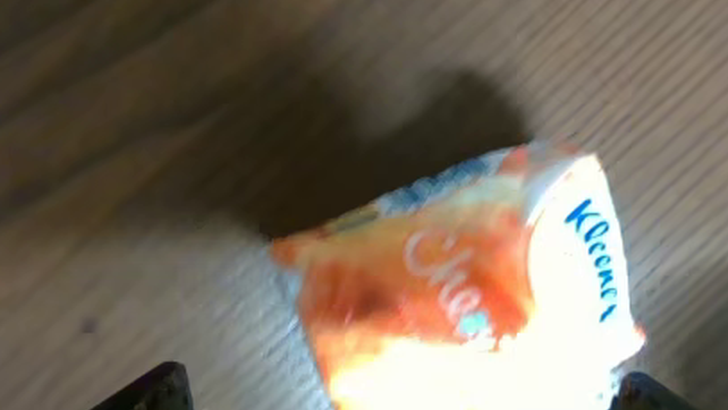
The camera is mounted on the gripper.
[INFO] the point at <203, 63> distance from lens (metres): 0.136
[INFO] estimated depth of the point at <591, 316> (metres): 0.118
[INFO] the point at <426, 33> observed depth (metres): 0.140
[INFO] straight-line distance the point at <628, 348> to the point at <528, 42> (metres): 0.077
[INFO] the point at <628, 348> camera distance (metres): 0.124
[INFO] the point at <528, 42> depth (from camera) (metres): 0.143
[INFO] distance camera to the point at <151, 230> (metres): 0.141
